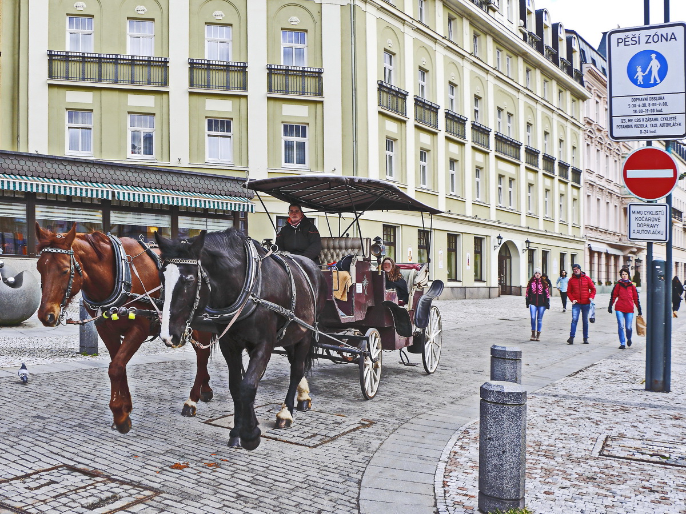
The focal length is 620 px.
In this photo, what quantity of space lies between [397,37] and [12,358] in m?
22.5

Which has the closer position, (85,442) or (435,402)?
(85,442)

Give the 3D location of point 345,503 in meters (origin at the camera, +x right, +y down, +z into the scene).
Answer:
(0.02, 1.66, 4.20)

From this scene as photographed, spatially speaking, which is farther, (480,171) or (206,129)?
(480,171)

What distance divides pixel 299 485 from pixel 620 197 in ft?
190

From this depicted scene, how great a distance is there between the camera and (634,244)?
56750 millimetres

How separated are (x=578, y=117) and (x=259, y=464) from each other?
1892 inches

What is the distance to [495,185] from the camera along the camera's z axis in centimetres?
3516

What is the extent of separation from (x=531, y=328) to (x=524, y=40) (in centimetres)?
2784

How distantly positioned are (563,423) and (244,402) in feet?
10.9

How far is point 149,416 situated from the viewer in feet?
21.0

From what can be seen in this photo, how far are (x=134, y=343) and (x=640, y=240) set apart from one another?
21.4 feet

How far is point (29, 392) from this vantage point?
7484 mm

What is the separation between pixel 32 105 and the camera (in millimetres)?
22328

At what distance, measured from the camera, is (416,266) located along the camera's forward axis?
10.2 m

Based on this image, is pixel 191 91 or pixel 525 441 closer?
pixel 525 441

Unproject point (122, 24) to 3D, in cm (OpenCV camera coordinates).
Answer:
(-823, -870, 2334)

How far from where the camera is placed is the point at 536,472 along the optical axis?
15.6 feet

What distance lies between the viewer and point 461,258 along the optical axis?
31719mm

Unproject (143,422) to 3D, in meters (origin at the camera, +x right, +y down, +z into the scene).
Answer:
(-1.95, 1.62, 6.11)

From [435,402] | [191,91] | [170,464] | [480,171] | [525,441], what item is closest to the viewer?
[525,441]

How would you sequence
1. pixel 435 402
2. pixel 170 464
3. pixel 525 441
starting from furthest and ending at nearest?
pixel 435 402, pixel 170 464, pixel 525 441

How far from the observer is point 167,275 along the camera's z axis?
15.1 ft
